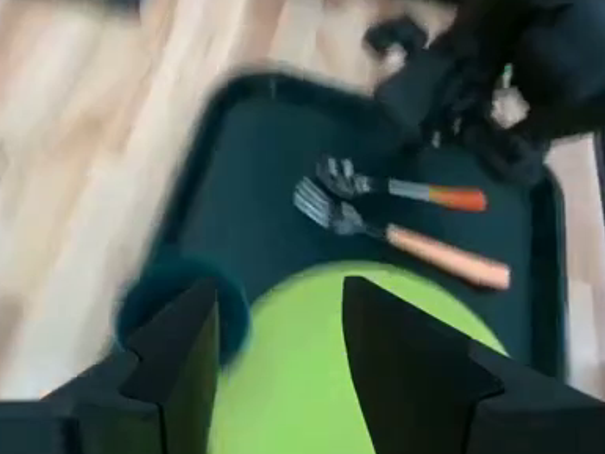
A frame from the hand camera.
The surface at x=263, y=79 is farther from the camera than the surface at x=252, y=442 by 15 centimetres.
